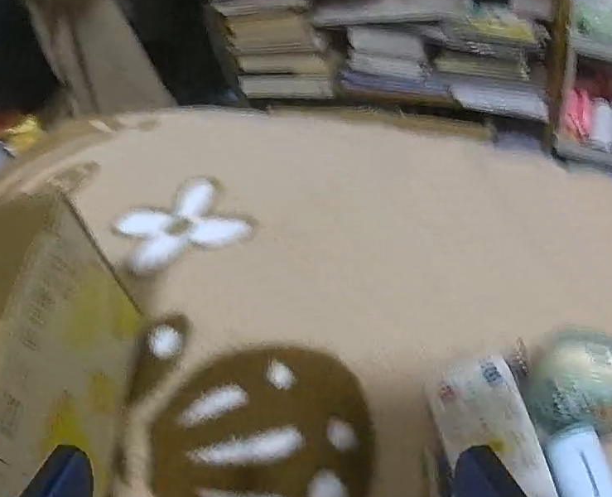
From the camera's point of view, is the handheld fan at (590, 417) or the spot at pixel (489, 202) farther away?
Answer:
spot at pixel (489, 202)
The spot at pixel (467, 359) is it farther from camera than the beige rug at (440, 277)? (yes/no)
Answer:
no
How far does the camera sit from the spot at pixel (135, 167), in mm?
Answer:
427
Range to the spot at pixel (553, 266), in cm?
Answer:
28.7
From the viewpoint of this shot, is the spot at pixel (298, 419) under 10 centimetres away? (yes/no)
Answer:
no
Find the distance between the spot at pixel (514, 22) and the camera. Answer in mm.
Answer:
857
